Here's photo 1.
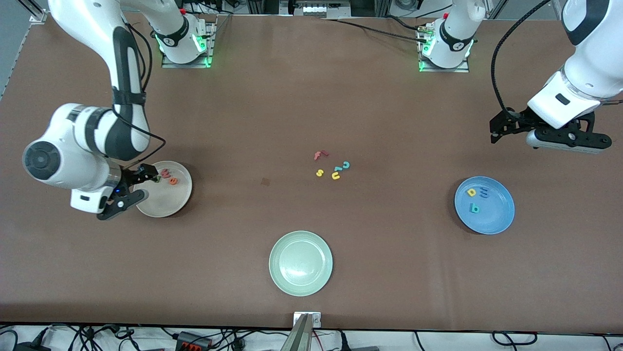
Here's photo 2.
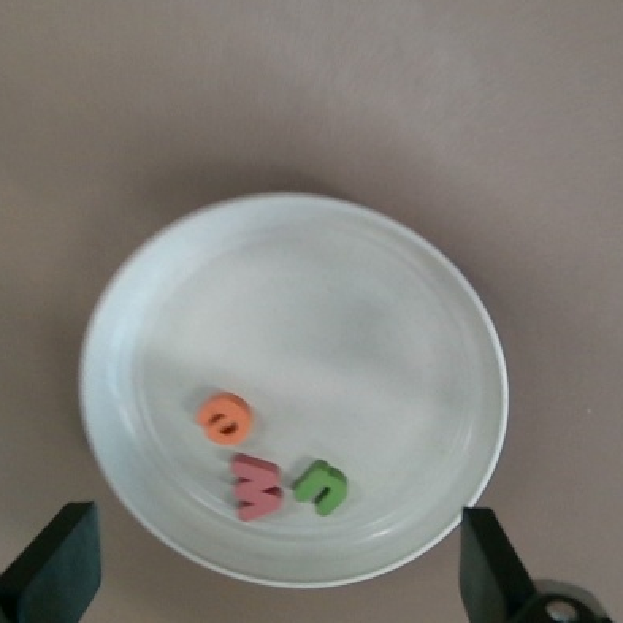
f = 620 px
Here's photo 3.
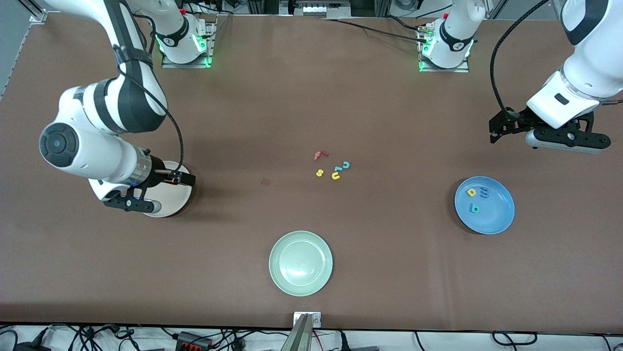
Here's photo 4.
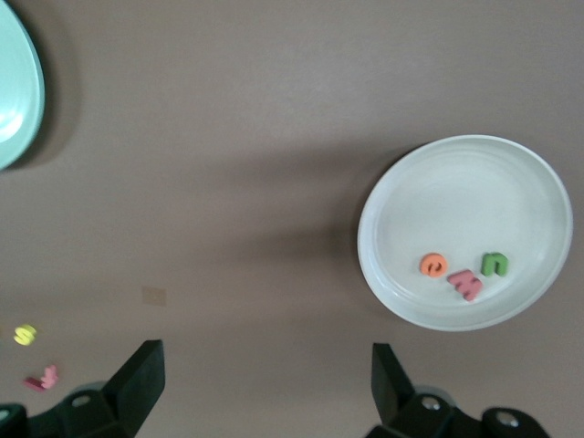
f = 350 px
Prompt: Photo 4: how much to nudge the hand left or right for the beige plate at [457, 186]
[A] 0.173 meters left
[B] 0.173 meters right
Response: B

